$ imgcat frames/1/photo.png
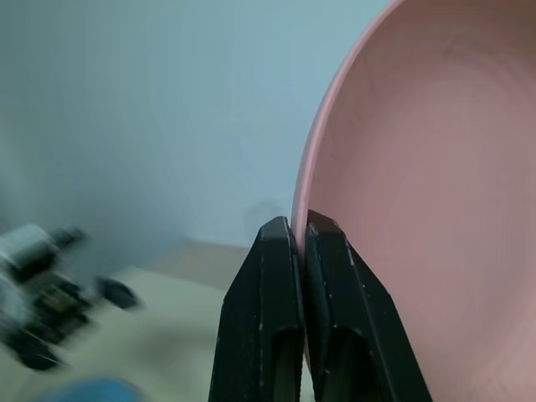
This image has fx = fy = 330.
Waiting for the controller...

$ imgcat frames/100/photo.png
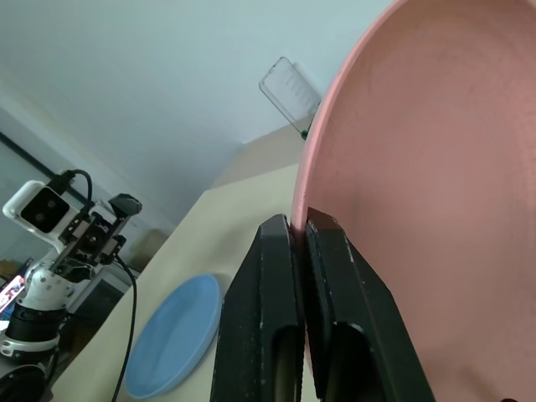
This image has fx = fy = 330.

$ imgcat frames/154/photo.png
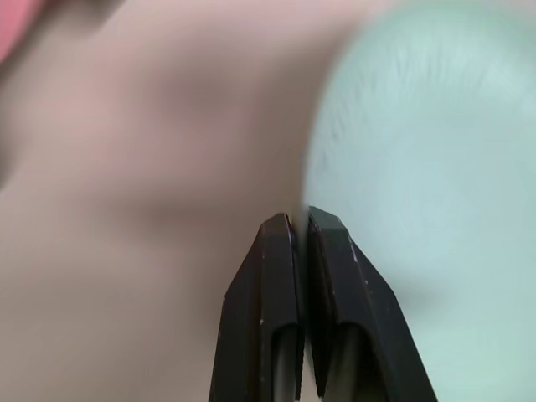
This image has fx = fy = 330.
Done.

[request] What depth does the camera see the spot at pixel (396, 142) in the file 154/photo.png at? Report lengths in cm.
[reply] 13.2
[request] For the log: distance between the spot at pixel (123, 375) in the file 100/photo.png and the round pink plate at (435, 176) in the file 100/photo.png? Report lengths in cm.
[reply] 56.8
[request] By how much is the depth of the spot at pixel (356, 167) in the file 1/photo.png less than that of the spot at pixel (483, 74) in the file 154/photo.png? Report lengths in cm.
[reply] 3.6
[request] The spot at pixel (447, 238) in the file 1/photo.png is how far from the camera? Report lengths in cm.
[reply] 13.8
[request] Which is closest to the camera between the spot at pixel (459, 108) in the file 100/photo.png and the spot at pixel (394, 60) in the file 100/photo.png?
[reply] spot at pixel (394, 60) in the file 100/photo.png
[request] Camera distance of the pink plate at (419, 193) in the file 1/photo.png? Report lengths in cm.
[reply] 13.0
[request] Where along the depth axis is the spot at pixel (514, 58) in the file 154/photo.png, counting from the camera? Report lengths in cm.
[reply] 15.8
